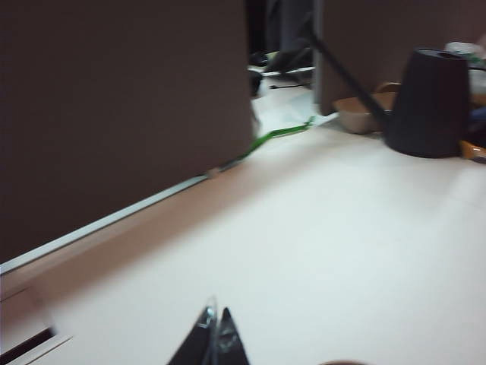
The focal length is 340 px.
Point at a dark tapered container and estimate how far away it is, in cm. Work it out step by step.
Position in the image: (434, 103)
Edges: (417, 157), (442, 51)
Apparent span = √((442 - 417)² + (157 - 51)²) = 109 px
Physical span ≈ 18.2 cm
Depth = focal length × physical span / apparent span = 340 × 18.2 / 109 = 56.8 cm
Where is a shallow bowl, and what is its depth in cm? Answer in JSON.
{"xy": [361, 113], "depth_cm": 70.4}
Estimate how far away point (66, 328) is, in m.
0.355
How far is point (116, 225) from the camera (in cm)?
50.1
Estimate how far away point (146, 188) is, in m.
0.508
